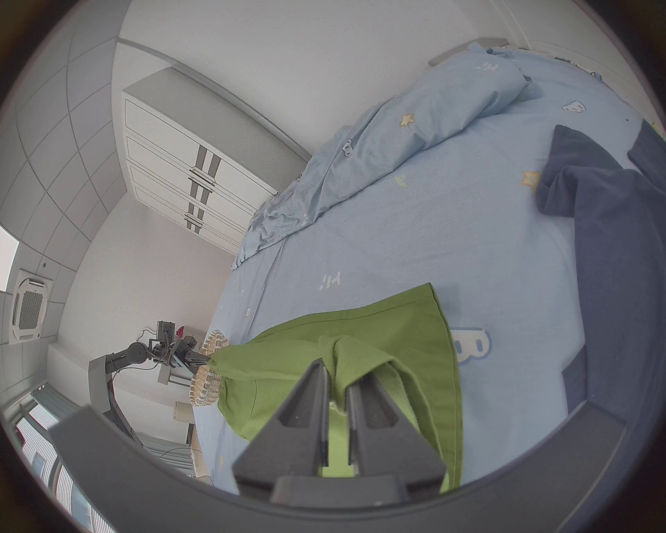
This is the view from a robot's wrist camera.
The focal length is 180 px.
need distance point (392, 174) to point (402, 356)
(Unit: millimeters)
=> 341
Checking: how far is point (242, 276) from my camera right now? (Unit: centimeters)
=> 90.1
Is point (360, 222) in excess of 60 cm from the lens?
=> no
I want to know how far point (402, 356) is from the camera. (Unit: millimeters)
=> 156
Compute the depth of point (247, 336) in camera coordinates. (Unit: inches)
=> 19.2
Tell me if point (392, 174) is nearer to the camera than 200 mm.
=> no
